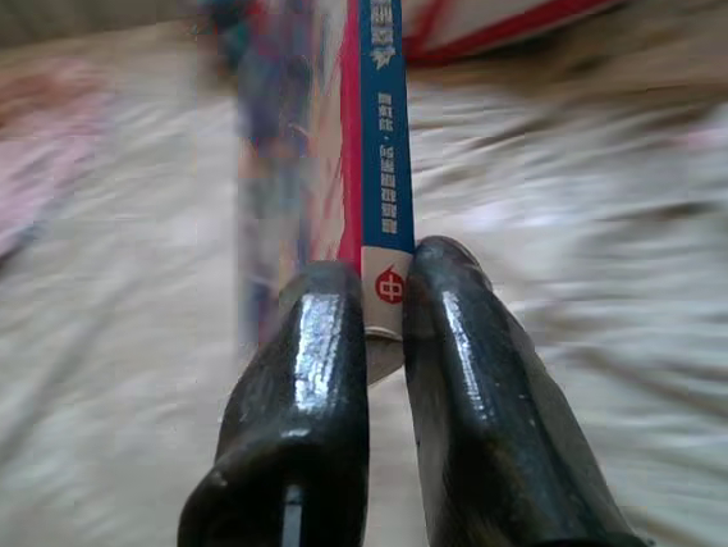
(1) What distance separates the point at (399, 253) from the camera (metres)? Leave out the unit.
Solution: 0.094
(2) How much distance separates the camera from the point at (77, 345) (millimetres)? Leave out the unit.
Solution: 563
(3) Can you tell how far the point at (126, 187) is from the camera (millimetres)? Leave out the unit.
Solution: 825
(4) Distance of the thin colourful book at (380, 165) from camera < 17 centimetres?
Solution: Yes.
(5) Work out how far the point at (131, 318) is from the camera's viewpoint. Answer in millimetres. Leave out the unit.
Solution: 584
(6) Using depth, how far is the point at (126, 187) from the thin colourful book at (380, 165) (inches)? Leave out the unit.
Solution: 32.8
